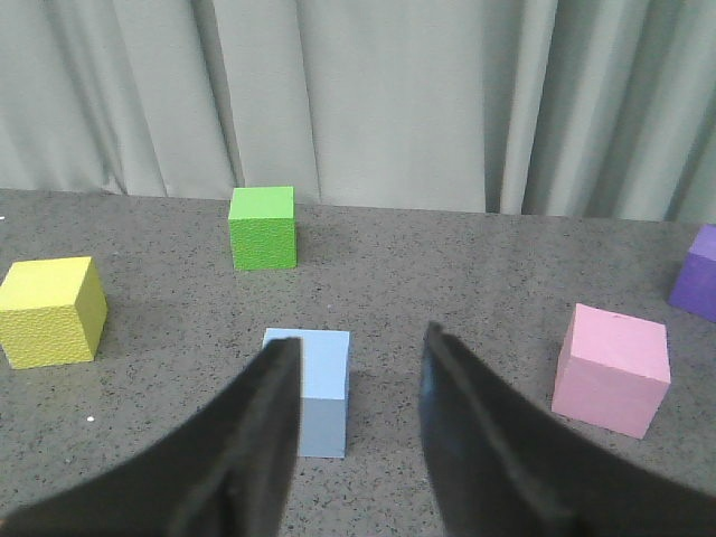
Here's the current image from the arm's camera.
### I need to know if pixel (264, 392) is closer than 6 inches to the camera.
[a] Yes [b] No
[a] Yes

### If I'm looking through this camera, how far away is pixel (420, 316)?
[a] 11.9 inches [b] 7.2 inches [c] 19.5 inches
[c] 19.5 inches

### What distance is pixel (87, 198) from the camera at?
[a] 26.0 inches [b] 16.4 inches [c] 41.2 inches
[a] 26.0 inches

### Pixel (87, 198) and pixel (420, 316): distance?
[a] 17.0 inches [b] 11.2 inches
[a] 17.0 inches

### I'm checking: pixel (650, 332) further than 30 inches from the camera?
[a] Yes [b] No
[b] No

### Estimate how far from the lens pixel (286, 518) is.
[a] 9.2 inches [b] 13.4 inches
[b] 13.4 inches

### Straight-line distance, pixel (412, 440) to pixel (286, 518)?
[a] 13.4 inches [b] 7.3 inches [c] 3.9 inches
[c] 3.9 inches

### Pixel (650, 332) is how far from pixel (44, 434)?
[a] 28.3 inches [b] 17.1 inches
[b] 17.1 inches

